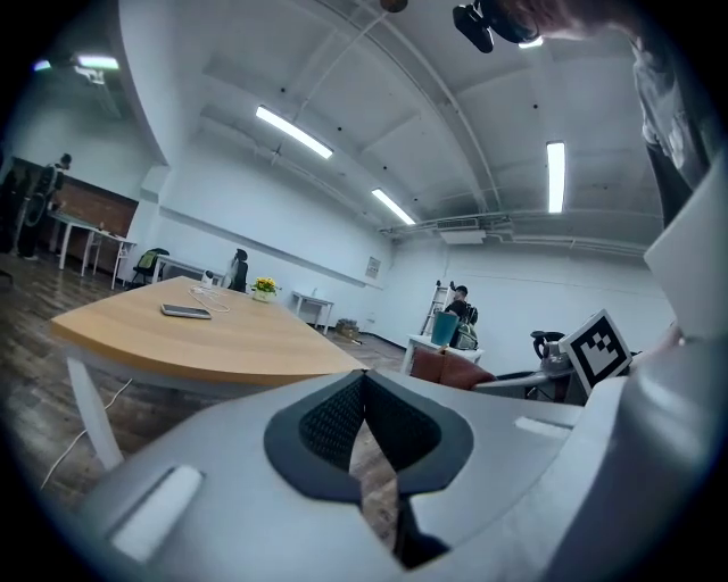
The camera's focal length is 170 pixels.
**Question:** 2 meters: is the surface at <297, 181> farther than that from the camera?
**Answer:** yes

**Question:** Estimate how far from the lens the surface at <373, 338> is.
**Answer:** roughly 4.76 meters

**Question:** Can you tell how far the surface at <440, 267> is from the camera?
**Answer:** roughly 4.02 meters

